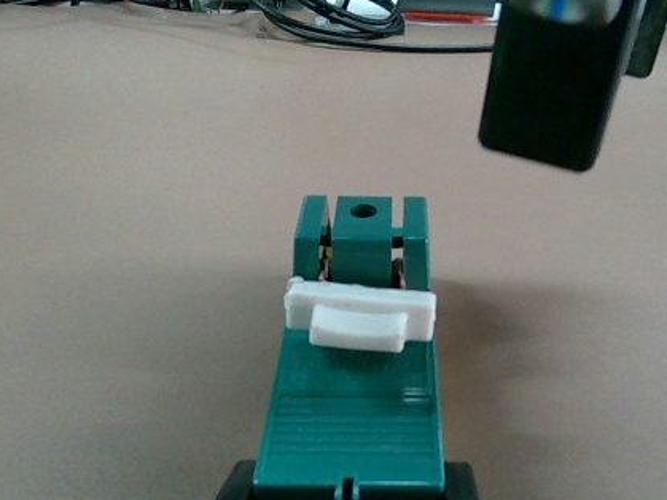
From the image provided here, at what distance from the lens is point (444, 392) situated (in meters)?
0.193

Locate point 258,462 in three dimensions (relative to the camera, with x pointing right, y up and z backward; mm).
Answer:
(-17, -49, -140)

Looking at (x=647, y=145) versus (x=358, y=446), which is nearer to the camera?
(x=358, y=446)

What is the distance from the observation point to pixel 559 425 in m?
0.179

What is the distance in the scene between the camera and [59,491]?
171mm

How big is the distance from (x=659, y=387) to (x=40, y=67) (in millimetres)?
458

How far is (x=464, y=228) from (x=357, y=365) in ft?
0.438

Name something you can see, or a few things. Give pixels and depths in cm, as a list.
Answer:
- load switch (352,389): 15.5 cm

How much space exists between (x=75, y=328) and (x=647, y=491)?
0.195 m

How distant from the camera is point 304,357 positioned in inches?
6.52

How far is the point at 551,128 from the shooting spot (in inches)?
6.07

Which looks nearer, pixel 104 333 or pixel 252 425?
pixel 252 425

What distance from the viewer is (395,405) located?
5.91 inches

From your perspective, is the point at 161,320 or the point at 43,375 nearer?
the point at 43,375

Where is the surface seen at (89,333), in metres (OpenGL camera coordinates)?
(-0.085, -0.030, -0.226)

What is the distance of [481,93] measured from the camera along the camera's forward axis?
42.3 cm

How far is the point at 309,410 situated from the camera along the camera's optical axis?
0.496 ft

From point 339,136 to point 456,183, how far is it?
8.5 cm
